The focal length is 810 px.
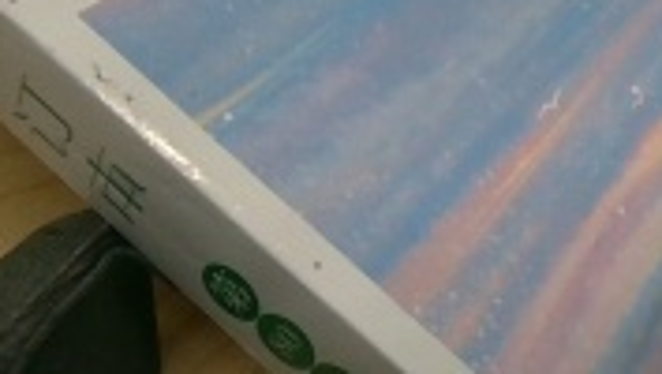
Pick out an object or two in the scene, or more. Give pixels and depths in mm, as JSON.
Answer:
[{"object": "magazine", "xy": [581, 125], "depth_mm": 96}]

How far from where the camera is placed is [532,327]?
0.08 m

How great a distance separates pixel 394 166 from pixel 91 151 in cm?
3.1

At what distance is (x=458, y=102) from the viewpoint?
94 millimetres

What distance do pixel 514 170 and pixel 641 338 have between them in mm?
23

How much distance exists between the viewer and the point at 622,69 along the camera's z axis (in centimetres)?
10.1

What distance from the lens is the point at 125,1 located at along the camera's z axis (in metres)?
0.09

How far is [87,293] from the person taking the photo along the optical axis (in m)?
0.07

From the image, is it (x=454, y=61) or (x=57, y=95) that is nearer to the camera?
(x=57, y=95)

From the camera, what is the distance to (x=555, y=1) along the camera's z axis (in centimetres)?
10.4

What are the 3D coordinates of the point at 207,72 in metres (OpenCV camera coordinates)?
(-0.013, -0.012, 0.088)

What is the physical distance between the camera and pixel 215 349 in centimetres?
10.5

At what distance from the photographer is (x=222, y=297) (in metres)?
0.08

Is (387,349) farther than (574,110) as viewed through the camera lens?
No

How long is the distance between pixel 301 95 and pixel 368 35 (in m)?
0.01

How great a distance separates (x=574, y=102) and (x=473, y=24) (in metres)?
0.02

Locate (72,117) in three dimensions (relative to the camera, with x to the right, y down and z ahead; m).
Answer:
(-0.023, -0.006, 0.075)
